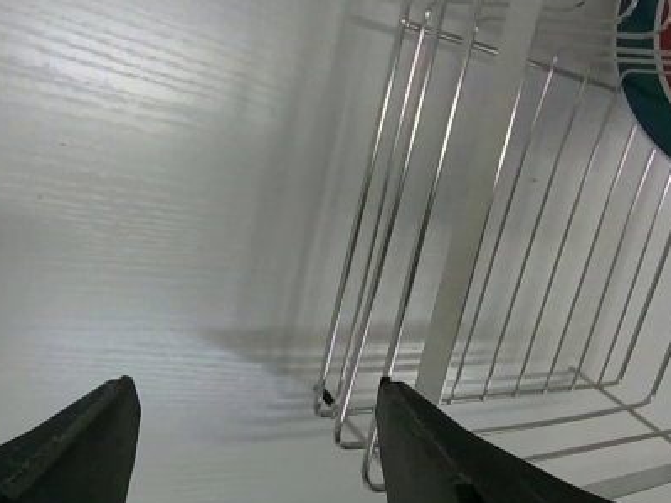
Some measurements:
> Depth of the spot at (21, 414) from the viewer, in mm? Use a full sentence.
The spot at (21, 414) appears at a camera distance of 268 mm.
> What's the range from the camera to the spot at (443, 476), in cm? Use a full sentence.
The estimated depth of the spot at (443, 476) from the camera is 8.7 cm.
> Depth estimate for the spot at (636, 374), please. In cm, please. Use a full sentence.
Along the camera's viewing axis, the spot at (636, 374) is 55.9 cm out.
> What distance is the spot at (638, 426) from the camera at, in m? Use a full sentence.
The depth of the spot at (638, 426) is 0.589 m.
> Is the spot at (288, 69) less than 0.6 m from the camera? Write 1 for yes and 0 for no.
1
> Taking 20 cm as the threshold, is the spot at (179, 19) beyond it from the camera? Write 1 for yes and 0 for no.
1
